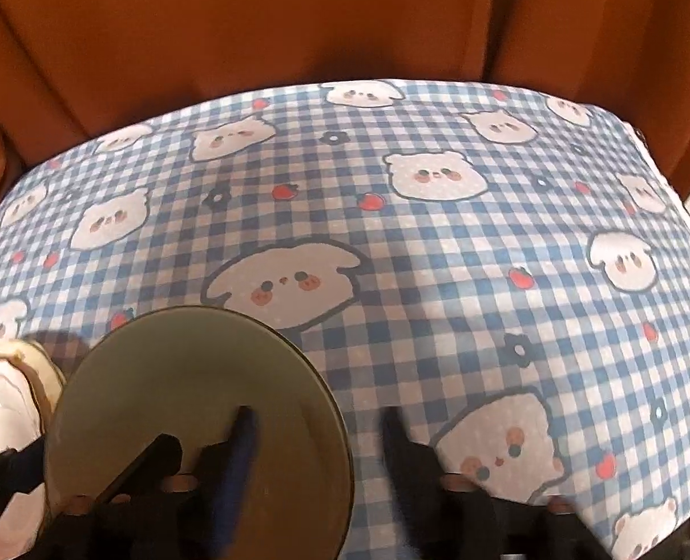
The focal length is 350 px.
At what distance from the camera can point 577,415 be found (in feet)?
0.66

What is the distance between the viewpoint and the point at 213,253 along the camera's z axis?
277 millimetres

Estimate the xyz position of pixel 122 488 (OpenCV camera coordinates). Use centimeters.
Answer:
(-7.0, 6.4, 8.0)

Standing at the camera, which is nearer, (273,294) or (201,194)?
(273,294)

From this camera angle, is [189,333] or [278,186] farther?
[278,186]

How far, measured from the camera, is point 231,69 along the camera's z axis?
0.40 meters

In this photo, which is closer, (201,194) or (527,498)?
(527,498)

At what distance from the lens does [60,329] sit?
0.24m

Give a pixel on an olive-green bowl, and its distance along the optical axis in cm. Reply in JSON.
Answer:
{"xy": [182, 370], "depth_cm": 12.9}

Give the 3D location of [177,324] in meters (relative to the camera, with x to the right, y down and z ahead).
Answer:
(-0.064, 0.016, 0.124)

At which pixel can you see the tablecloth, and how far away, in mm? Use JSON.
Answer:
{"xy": [434, 256], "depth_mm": 275}

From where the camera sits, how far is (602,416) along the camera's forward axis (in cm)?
19.9

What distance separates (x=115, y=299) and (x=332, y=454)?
24.7cm

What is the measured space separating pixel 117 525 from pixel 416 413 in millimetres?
184

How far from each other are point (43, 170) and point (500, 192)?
2.101 feet

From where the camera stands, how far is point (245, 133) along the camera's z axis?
0.38 m

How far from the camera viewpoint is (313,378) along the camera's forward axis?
4.26 inches

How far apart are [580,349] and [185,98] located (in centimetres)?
55.1

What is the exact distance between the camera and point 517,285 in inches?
10.26
